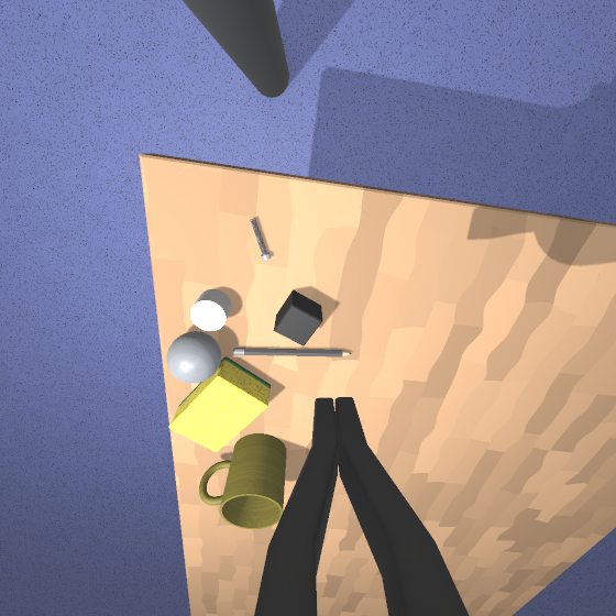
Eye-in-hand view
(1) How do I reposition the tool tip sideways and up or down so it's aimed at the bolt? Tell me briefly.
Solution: It needs 56 millimetres to the left and 24 millimetres up.
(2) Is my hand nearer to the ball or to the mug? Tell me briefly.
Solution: The ball sits closer.
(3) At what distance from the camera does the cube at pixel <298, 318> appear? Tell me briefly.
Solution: Maybe 300 millimetres.
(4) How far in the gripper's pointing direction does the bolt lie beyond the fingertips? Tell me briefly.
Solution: 193 millimetres or so.
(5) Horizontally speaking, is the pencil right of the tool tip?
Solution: no
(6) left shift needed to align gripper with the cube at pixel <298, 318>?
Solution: yes
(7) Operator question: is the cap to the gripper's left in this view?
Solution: yes
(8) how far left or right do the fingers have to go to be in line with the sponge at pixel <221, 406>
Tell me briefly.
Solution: Close to 112 millimetres to the left.
